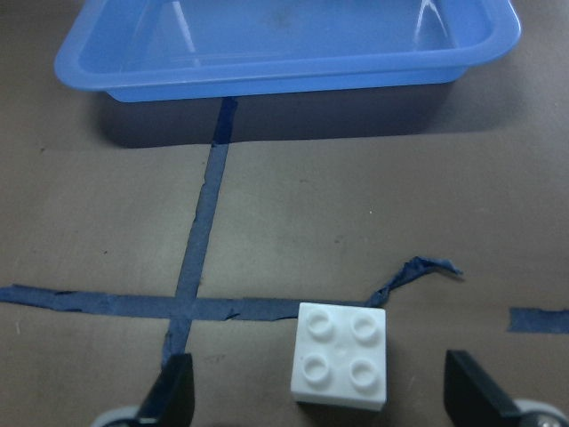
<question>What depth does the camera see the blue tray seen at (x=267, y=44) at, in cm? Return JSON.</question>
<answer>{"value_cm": 28.2}</answer>
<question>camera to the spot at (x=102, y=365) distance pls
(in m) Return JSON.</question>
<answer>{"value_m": 0.170}</answer>
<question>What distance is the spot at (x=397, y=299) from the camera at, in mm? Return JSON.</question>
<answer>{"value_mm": 173}</answer>
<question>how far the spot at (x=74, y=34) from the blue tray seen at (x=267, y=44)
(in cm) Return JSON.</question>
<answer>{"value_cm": 12.2}</answer>
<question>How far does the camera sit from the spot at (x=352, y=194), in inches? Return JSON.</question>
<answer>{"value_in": 8.1}</answer>
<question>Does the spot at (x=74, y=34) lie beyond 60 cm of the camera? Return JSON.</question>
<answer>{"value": false}</answer>
